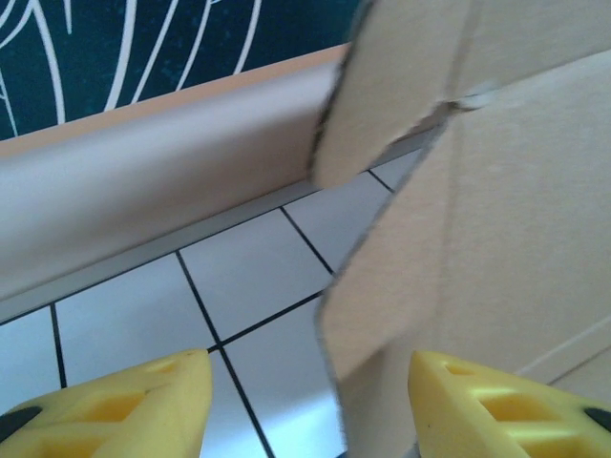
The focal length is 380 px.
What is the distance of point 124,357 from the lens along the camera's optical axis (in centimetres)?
25.9

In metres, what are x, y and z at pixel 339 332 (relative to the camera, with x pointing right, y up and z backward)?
(0.008, -0.023, -0.086)

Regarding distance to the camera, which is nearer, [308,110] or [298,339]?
[298,339]

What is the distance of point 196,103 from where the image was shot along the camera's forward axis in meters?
0.291

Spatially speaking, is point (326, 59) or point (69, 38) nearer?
point (69, 38)

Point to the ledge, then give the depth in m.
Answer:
(144, 191), 0.314 m

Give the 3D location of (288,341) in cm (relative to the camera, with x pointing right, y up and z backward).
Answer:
(-1.0, -7.6, -26.3)

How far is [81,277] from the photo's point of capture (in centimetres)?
30.8

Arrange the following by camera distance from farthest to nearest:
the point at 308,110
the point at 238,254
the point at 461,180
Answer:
1. the point at 308,110
2. the point at 238,254
3. the point at 461,180

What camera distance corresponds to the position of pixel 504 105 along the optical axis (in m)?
0.082

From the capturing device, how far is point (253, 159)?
35.0 centimetres

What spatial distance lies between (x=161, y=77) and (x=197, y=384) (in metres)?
0.245

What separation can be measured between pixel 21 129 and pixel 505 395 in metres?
0.297

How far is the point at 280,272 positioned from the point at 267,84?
15.5 cm

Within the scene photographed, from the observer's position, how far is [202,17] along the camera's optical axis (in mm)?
255

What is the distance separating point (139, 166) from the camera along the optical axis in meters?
0.299

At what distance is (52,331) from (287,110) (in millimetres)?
256

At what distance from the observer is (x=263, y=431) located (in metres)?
0.224
